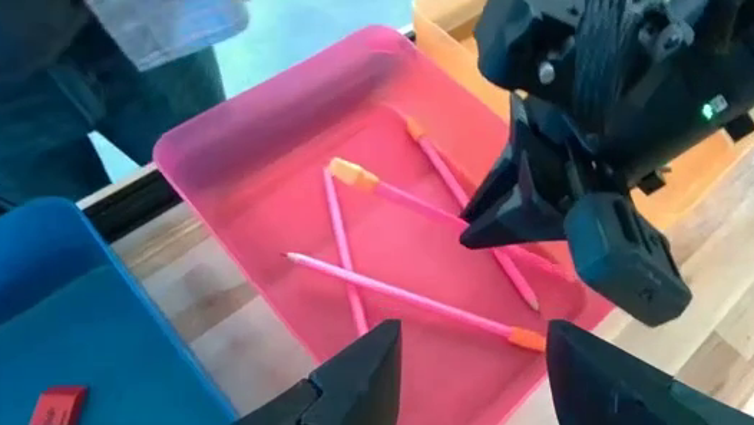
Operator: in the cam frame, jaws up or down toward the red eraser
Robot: down
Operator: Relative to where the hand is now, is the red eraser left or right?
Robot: left
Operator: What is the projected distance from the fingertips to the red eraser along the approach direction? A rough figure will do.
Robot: 12 centimeters
